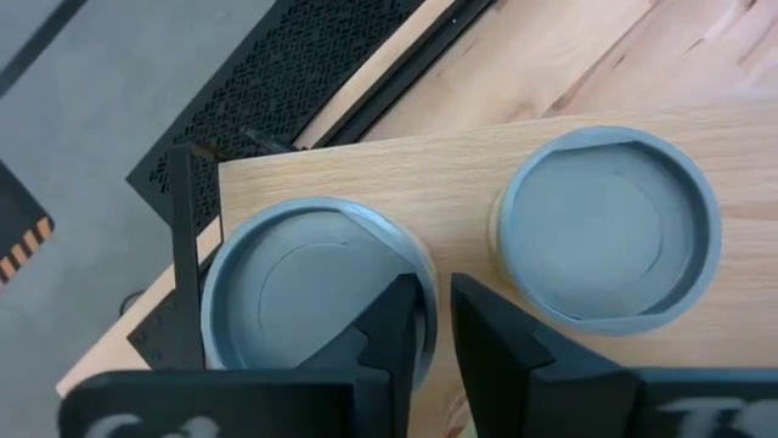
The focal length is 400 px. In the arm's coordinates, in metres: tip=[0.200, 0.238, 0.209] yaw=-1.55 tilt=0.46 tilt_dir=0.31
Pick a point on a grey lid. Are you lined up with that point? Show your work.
Grey lid: pixel (609, 220)
Spot straight below the gripper: (437, 277)
Offset right in the picture ≈ 0.055 m
Offset up in the picture ≈ 0.021 m
Picture right, in the arm's axes = (cos(yaw), sin(yaw)) = (cos(-1.55), sin(-1.55)) = (0.021, -1.000)
Picture up, in the arm's axes = (-sin(yaw), cos(yaw)) = (1.000, 0.021)
Move = offset right * picture right + offset up * picture up = 0.055 * (0.021, -1.000) + 0.021 * (1.000, 0.021) = (0.022, -0.055) m
New position = tip + move = (0.200, 0.238) + (0.022, -0.055) = (0.222, 0.183) m
Length of the move = sqrt(0.022^2 + (-0.055)^2) = 0.059 m
Lined up (within 0.02 m)? 0.059 >= 0.02, so no
